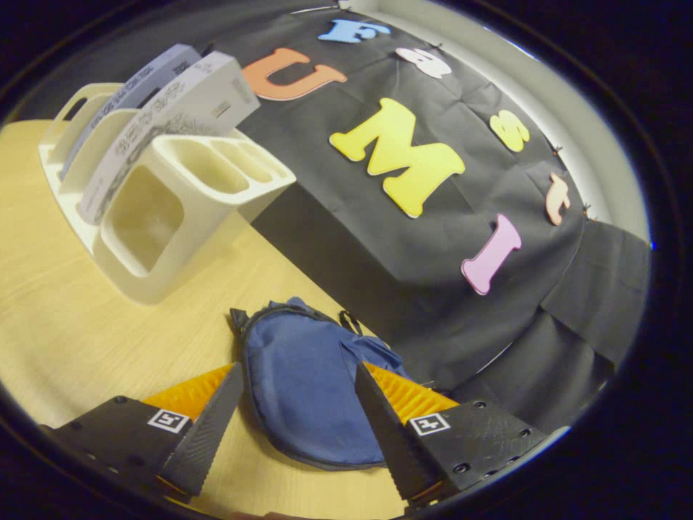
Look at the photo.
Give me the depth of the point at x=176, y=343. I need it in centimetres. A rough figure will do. Roughly 17 centimetres.
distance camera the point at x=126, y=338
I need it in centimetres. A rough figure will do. It's roughly 12 centimetres from the lens.
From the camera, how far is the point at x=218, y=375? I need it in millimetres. Maybe 105 millimetres.
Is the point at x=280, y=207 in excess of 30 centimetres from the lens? yes
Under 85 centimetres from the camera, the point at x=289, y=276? yes
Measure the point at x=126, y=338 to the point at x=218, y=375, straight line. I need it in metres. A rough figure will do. roughly 0.12 metres
